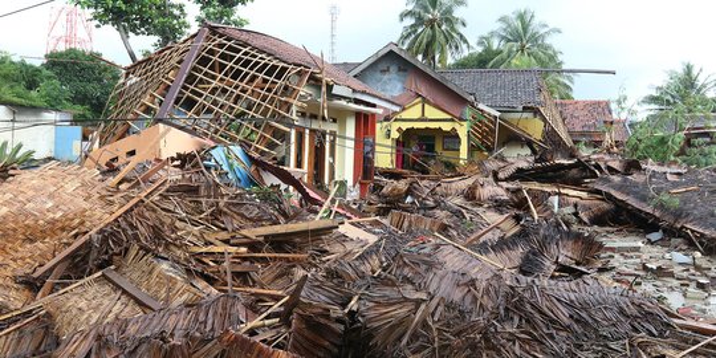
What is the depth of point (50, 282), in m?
4.79
